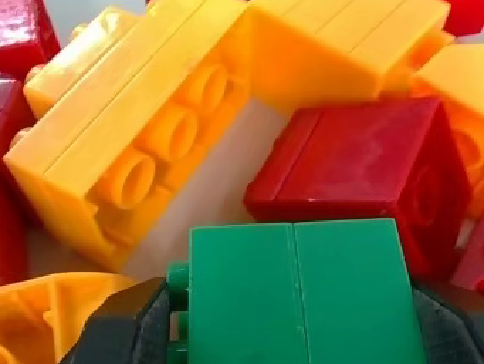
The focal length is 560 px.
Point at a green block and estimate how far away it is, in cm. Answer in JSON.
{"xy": [365, 351], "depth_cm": 8.5}
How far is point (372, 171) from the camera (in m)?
0.11
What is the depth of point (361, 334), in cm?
8.6
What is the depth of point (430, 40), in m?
0.12
